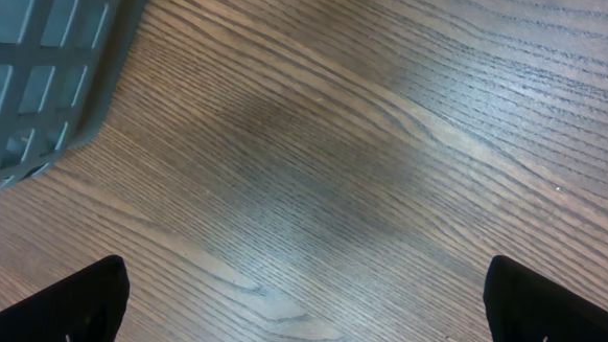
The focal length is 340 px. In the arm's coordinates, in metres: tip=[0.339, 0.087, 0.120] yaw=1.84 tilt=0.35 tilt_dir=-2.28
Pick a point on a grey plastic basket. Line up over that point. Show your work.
Grey plastic basket: pixel (41, 89)
Going straight down, the gripper lands at: (339, 174)
Error right in the picture ≈ -0.153 m
Error up in the picture ≈ 0.051 m
Picture right, in the arm's axes = (cos(yaw), sin(yaw)) = (cos(1.84), sin(1.84)) = (-0.266, 0.964)
Picture up, in the arm's axes = (-sin(yaw), cos(yaw)) = (-0.964, -0.266)
Move = error right * picture right + error up * picture up = -0.153 * (-0.266, 0.964) + 0.051 * (-0.964, -0.266) = (-0.008, -0.161) m
Goal = tip + move = (0.339, 0.087) + (-0.008, -0.161) = (0.331, -0.074) m
Length of the move = sqrt((-0.008)^2 + (-0.161)^2) = 0.161 m
Lined up already (within 0.02 m)? 0.161 >= 0.02, so no
